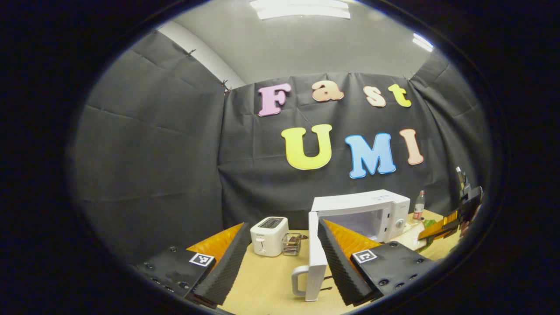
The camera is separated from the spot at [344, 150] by 87.7 centimetres.
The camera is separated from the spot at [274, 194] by 90.3 centimetres.
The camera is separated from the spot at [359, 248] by 7.4 centimetres.
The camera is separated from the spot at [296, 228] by 83.8 centimetres.
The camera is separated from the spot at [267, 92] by 111.6 centimetres.
